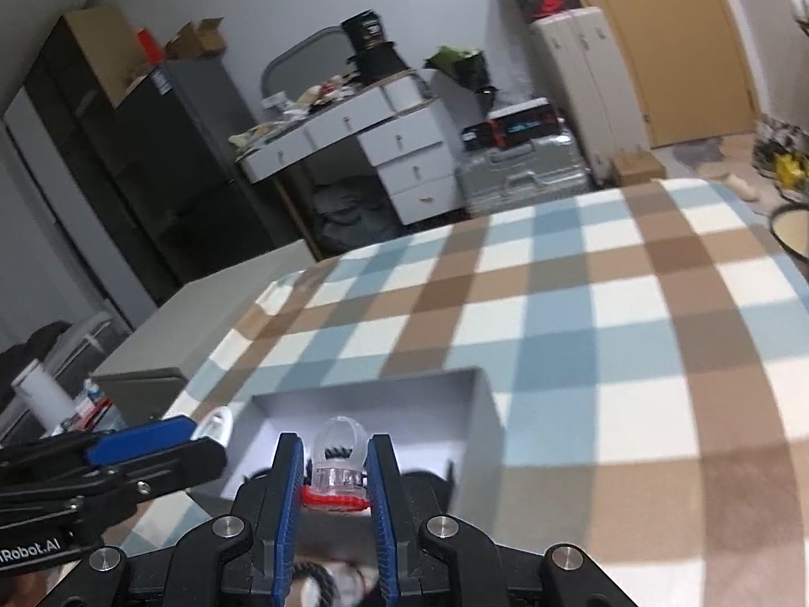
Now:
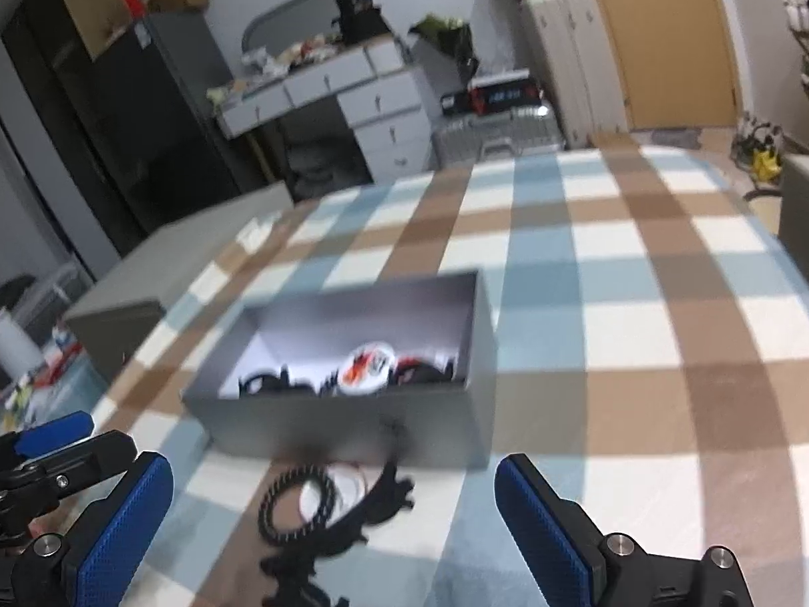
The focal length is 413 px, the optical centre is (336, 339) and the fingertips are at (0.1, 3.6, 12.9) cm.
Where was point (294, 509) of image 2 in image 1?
[296, 604]
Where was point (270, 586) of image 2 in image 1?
out of view
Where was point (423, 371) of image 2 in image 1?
[419, 479]
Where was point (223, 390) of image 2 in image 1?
[229, 484]
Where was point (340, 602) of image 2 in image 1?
out of view
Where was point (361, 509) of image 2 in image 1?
out of view
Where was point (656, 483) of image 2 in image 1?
[656, 592]
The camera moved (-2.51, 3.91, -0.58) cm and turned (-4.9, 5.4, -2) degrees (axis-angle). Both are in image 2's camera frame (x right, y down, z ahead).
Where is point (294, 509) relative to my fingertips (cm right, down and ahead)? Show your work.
Same point in image 1: (296, 604)
Lens distortion: too large to triangulate
Depth: about 22.6 cm
Right of the camera: about -2.4 cm
Down from the camera: about 9.9 cm
From the fingertips = (right, down, depth) - fingertips = (-2.4, 9.9, 22.6) - (0.1, 3.6, 12.9) = (-2.5, 6.3, 9.7) cm
Between the fingers? no
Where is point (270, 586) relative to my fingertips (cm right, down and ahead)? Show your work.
Same point in image 1: out of view, so can't triangulate
Depth: about 19.0 cm
Right of the camera: about -3.5 cm
Down from the camera: about 13.2 cm
From the fingertips = (right, down, depth) - fingertips = (-3.5, 13.2, 19.0) - (0.1, 3.6, 12.9) = (-3.6, 9.6, 6.1) cm
Between the fingers? no
